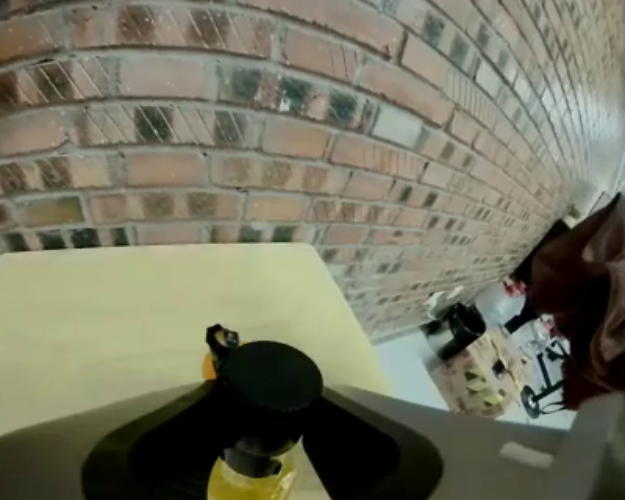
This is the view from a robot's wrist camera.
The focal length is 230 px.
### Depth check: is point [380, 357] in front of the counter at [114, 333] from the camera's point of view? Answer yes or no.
No.

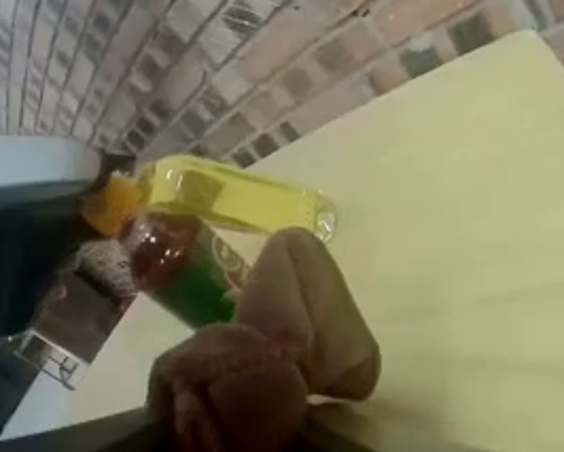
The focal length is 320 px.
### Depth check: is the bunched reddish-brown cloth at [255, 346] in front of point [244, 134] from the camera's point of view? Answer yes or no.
Yes.

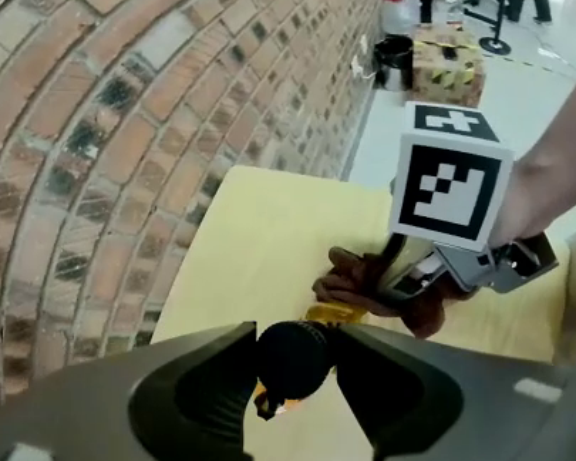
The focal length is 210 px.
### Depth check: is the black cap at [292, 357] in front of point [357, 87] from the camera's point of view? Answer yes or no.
Yes.

